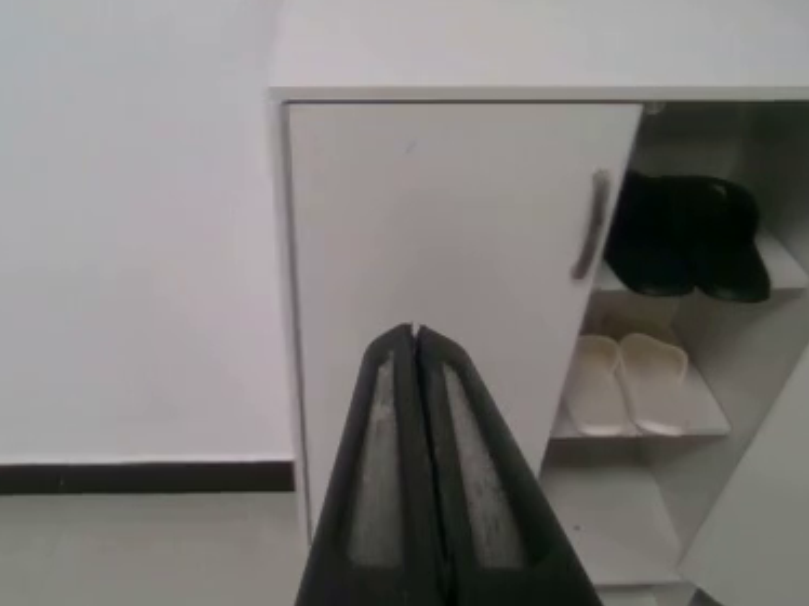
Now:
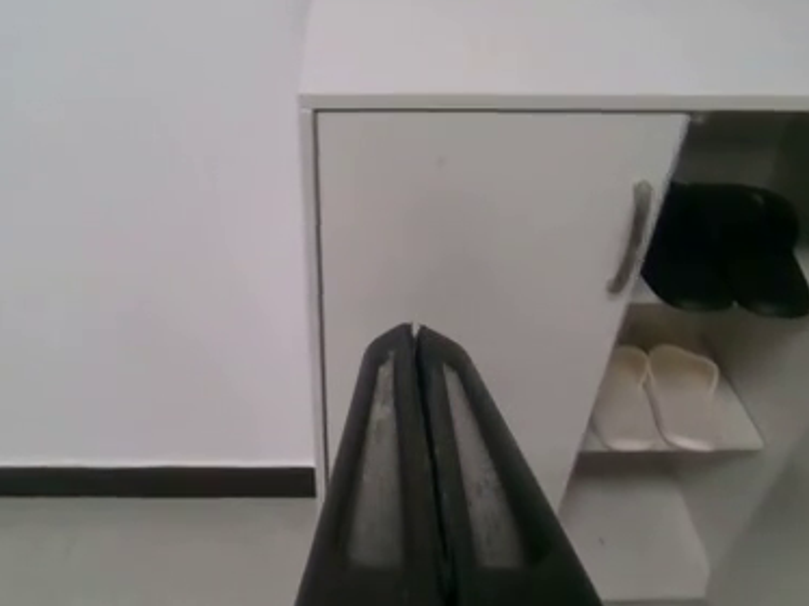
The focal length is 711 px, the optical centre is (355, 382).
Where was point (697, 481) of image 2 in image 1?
[668, 466]
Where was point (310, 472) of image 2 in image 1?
[289, 466]
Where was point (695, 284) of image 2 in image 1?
[660, 272]
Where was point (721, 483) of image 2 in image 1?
[692, 468]
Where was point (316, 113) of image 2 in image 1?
[287, 105]
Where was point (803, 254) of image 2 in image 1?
[763, 242]
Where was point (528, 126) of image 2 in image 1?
[490, 117]
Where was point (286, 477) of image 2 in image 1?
[267, 471]
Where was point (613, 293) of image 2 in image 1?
[576, 278]
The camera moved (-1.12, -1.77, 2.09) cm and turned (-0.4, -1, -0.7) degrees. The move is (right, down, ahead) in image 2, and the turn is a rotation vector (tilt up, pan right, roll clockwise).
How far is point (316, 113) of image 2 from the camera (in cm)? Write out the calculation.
Same point in image 1: (287, 105)
Lens distortion: small
Corrected for the turn = (287, 105) rotated by (0.4, 1, 0.7) degrees = (303, 99)
Parallax in y = 99 − 113 = -14 px
Pixels from centre = 99 − 382 = -283 px
Depth = (focal length × move down − pixels from centre × move ahead) / parallax = (711 × (-1.77) − (-283) × 2.09) / (-14) = (-1258.47 − (-591.47)) / (-14) = -667 / (-14) = 47.6 cm
